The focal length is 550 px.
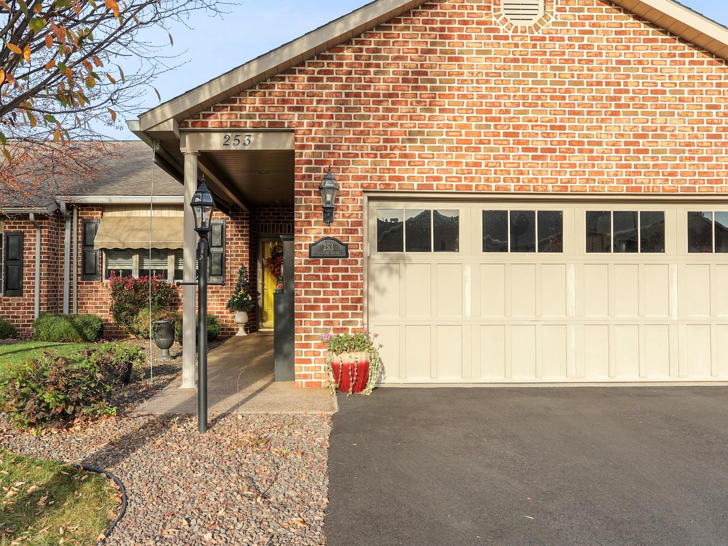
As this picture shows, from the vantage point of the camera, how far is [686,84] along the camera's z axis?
8.02 m

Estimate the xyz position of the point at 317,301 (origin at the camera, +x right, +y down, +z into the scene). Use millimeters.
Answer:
(-635, 379, 7421)

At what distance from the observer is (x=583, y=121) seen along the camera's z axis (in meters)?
7.88

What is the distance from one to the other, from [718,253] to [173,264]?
1147cm

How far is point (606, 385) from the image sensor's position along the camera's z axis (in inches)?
316

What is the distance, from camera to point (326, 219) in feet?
24.2

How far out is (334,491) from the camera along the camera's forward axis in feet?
14.3

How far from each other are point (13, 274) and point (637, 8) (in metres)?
13.9

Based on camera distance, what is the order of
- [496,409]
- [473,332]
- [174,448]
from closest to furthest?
[174,448], [496,409], [473,332]

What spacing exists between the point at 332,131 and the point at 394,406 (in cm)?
372

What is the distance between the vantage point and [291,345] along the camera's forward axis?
8.27m

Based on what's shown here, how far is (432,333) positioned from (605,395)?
236cm

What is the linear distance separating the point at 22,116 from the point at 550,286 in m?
8.23

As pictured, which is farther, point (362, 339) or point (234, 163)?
point (234, 163)

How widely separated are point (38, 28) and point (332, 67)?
17.7 feet

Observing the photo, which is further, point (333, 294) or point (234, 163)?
point (234, 163)

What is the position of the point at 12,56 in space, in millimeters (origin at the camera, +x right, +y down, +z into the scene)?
(-1883, -1160, 2842)

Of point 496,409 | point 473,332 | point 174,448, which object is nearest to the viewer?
point 174,448

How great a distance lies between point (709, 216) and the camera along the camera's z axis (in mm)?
8287

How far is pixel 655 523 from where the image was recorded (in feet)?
13.1

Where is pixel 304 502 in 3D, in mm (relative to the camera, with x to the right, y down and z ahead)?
(-449, 1708, 4124)

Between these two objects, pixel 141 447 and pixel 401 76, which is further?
pixel 401 76

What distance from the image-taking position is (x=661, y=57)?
316 inches
